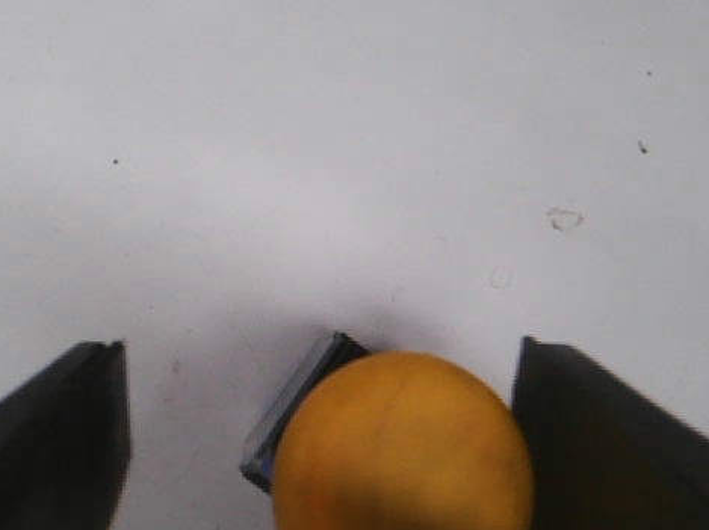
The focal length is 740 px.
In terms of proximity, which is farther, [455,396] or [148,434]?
[148,434]

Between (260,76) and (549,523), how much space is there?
12.6 centimetres

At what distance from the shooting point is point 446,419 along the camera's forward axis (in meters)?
0.11

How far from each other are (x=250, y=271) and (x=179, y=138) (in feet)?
0.12

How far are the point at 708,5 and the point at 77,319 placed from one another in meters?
0.19

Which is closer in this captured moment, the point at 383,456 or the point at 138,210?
the point at 383,456

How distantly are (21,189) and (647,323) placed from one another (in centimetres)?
16.1

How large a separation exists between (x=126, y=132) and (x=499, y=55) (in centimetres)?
10.0

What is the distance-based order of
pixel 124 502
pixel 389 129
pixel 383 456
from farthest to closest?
1. pixel 389 129
2. pixel 124 502
3. pixel 383 456

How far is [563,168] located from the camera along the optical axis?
0.654 ft

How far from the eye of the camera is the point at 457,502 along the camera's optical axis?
0.11 meters

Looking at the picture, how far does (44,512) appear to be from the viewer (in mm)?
88

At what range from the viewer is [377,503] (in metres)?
0.11

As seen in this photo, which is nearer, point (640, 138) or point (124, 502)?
point (124, 502)

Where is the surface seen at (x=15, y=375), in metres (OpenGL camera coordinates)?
(-0.078, -0.025, -0.170)

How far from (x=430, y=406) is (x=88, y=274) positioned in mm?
100

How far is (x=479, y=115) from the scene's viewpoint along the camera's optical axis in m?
0.20

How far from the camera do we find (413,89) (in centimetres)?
19.4

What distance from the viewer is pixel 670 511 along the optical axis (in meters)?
0.08

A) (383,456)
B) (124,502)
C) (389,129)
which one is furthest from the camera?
(389,129)

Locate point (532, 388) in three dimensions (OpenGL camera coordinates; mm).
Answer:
(27, -19, -116)

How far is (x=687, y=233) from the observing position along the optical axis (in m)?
0.20

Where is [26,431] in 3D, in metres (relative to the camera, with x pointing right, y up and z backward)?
(-0.037, -0.019, -0.085)
